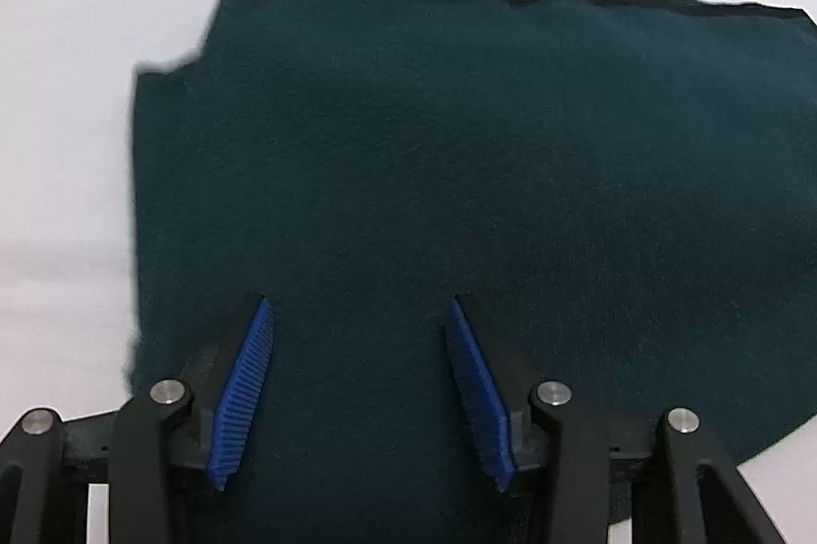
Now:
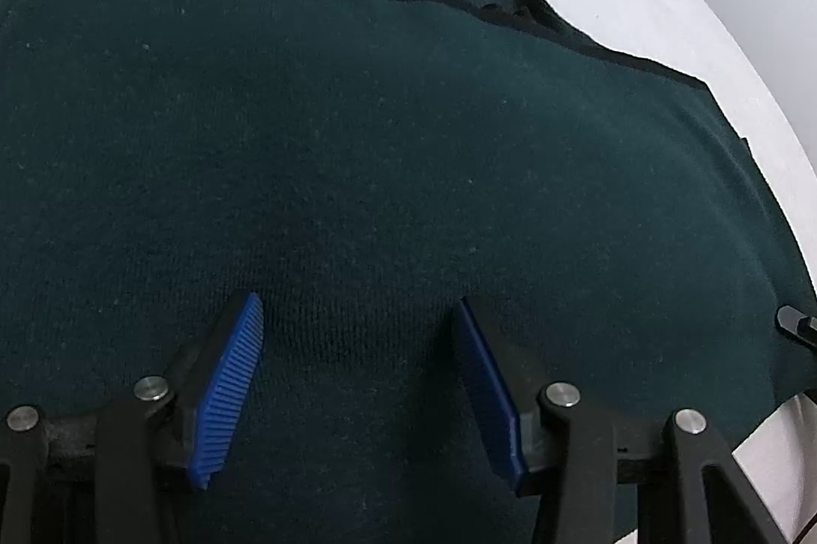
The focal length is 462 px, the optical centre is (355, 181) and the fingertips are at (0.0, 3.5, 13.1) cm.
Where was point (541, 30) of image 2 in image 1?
[648, 1]
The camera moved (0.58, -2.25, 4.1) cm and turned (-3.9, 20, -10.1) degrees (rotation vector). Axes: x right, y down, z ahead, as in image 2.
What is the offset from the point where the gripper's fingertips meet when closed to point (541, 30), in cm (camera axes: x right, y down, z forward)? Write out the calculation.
Match in image 1: (648, 1)
Lens distortion: too large to triangulate
Depth by eye ≈ 23.0 cm
Right of the camera ≈ 10.2 cm
Down from the camera ≈ -8.3 cm
Offset = (right, down, depth) - fingertips = (10.2, -8.3, 23.0) - (0.0, 3.5, 13.1) = (10.2, -11.8, 9.9) cm
If I closed now, would that point be between the fingertips? no
